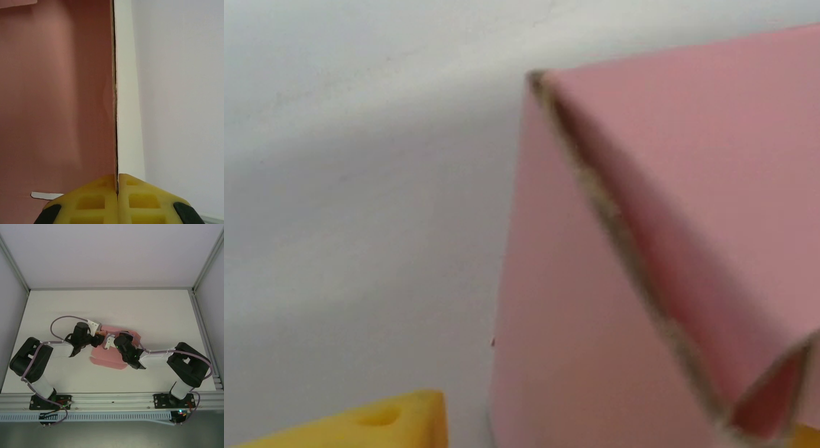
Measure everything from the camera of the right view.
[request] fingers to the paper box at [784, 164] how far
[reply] 5.7 cm
